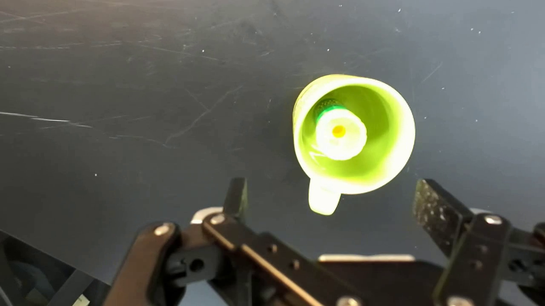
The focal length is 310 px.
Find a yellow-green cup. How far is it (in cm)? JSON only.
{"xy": [351, 177], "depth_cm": 24.2}
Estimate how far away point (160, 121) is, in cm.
32.3
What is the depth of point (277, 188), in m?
0.340
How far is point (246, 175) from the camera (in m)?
0.337
